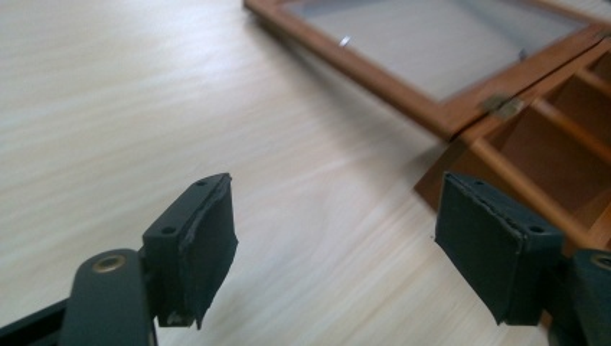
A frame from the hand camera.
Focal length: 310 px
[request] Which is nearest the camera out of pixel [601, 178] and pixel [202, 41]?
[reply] pixel [601, 178]
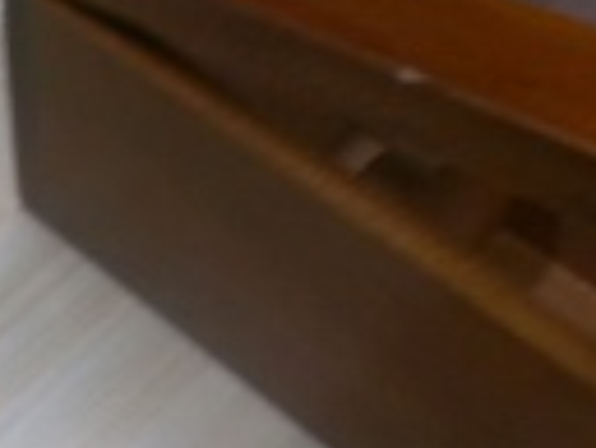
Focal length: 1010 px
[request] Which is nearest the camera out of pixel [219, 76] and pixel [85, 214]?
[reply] pixel [219, 76]
